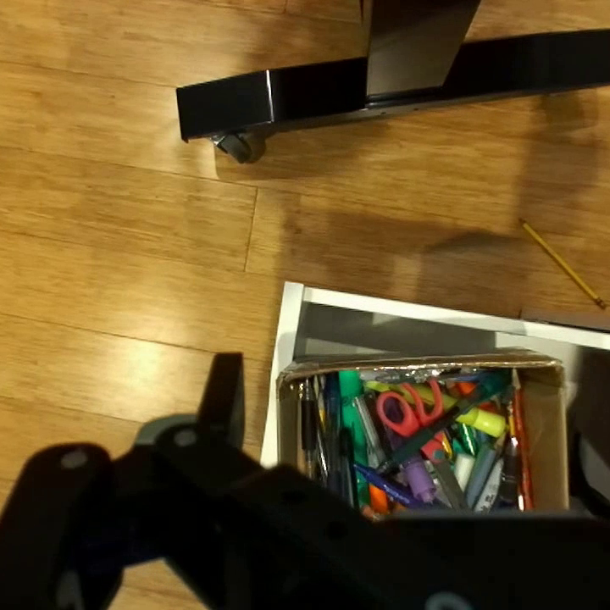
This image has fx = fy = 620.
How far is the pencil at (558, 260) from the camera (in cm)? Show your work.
Real size ~ 18.9 cm
Edge pixels: (519, 219), (605, 309)
Size in pixels = sqrt((605 - 519)**2 + (309 - 219)**2) = 124 px
Distance from the camera = focal length * real size / size in pixels = 620 * 18.9 / 124 = 94.5 cm
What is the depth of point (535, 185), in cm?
95.4
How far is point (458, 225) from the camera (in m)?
0.97
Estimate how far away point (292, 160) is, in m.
1.00
